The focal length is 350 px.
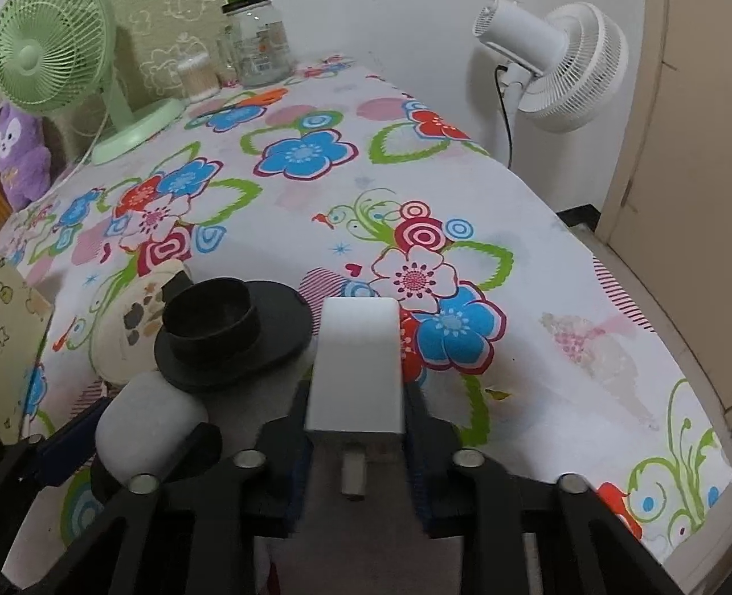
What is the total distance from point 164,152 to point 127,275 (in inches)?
8.19

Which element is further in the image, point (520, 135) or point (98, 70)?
point (520, 135)

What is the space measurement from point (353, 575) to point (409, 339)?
0.311 feet

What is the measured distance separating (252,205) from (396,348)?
16.4 centimetres

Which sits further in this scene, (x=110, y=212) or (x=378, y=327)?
(x=110, y=212)

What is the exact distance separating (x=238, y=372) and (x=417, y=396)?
6.8 centimetres

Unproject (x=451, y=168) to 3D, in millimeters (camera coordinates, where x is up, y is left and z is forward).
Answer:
(86, -57, 219)

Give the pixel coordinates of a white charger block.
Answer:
[356,363]

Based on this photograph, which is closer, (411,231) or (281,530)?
(281,530)

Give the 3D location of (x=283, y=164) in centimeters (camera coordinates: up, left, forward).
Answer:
(10.1, 6.2, 24.8)

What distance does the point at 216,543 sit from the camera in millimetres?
48

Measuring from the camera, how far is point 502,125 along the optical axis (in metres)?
0.739

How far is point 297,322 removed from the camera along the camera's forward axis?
144 millimetres

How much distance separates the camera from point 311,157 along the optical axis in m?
0.251

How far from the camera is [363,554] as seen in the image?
0.307 feet

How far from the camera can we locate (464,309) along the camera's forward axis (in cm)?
14.9

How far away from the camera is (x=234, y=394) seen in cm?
13.7

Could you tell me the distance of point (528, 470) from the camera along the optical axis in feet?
0.340
